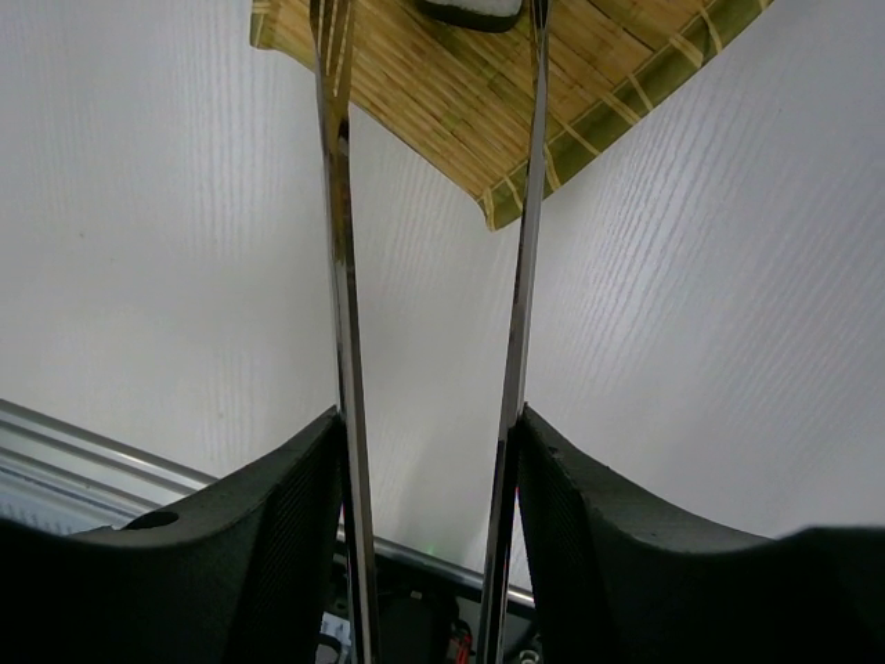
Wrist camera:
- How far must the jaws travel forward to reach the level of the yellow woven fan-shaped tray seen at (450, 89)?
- Around 128 mm forward.
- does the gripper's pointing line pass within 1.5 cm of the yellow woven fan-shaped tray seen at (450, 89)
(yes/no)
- No.
